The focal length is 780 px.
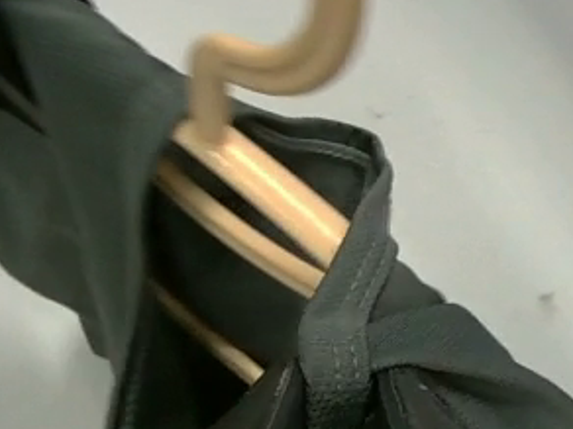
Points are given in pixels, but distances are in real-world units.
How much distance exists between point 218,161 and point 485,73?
1.654 feet

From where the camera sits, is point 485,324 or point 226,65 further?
point 485,324

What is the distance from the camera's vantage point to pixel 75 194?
0.685 feet

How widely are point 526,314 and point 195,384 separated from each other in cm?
36.3

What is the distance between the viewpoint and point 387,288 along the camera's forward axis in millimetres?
149

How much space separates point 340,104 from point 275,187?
447mm

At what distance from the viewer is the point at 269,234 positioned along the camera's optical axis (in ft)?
0.625

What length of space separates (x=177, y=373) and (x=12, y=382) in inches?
12.54

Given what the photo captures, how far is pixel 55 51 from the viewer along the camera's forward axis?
0.639ft

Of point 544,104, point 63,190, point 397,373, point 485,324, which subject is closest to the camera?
point 397,373

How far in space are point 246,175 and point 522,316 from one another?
403mm

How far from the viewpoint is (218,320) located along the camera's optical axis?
0.702ft

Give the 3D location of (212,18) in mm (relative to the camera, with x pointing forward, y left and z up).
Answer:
(652, 59, 160)

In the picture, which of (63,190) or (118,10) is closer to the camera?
(63,190)

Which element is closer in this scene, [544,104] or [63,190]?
[63,190]

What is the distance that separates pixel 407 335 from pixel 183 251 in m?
0.082

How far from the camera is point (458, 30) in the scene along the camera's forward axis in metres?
0.656

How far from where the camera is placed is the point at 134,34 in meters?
0.641

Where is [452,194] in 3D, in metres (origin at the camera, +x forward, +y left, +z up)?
(0.576, -0.125, 0.014)

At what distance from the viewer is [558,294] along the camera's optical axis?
539 millimetres

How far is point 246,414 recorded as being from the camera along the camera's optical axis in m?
0.108

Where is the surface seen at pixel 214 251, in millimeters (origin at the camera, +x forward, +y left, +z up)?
(202, 18, -10)

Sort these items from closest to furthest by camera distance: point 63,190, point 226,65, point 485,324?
point 226,65 → point 63,190 → point 485,324
